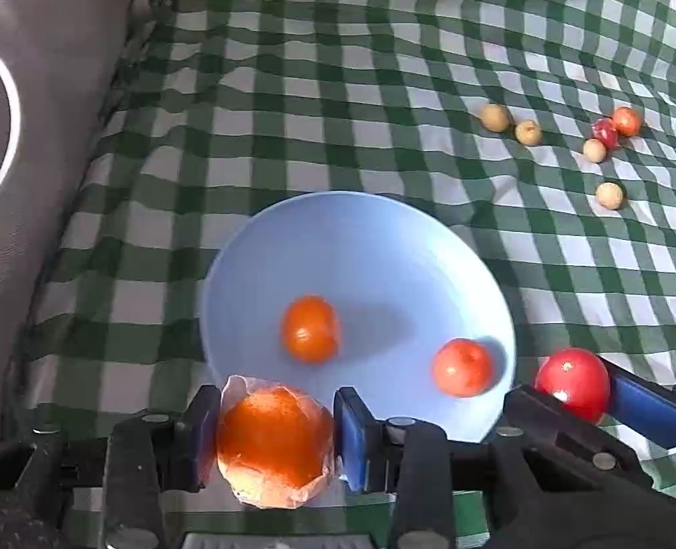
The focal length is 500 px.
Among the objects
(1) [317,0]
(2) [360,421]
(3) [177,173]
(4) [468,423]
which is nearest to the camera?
(2) [360,421]

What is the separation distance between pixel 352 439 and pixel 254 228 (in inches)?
8.33

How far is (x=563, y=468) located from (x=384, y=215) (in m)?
0.268

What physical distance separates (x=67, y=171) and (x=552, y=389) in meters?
0.294

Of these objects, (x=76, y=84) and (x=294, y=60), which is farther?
(x=294, y=60)

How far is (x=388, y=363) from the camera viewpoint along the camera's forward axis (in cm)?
29.5

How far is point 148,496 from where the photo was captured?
0.224 ft

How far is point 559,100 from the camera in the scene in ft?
1.683

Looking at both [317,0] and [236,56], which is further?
[317,0]

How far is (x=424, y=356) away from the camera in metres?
0.303

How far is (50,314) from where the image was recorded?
0.257 meters

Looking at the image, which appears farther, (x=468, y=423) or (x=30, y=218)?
(x=468, y=423)

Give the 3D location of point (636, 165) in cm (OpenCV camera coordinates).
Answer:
(34.1, -12.2, 47.8)

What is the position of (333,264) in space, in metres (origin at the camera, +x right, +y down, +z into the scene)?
(-0.003, -0.007, 0.322)

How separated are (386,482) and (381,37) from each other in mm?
490

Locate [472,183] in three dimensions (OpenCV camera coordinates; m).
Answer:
(0.115, -0.077, 0.406)

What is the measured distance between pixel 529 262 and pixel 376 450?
30.9cm

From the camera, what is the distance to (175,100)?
0.385 metres

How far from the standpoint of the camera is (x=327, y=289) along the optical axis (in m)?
0.312

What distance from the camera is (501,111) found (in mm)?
439

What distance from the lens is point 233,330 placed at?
10.74 inches

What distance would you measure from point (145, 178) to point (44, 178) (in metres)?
0.089

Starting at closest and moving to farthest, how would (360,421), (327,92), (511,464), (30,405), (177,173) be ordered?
(511,464) < (360,421) < (30,405) < (177,173) < (327,92)
